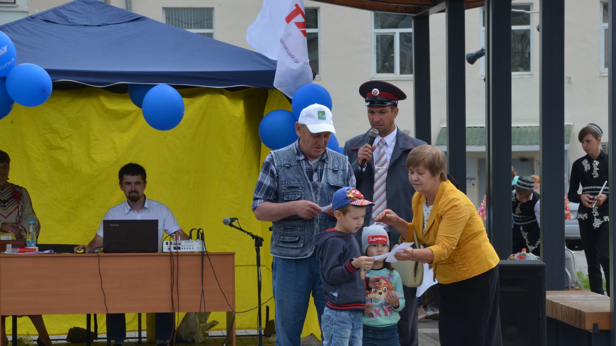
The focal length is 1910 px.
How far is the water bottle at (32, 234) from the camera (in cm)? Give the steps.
Opposite edges: (31, 220), (31, 248)
Physical span ≈ 25.7 cm
Apparent span = 248 - 220 = 28 px
Depth = focal length * physical span / apparent span = 1910 * 25.7 / 28 = 1753.1 cm
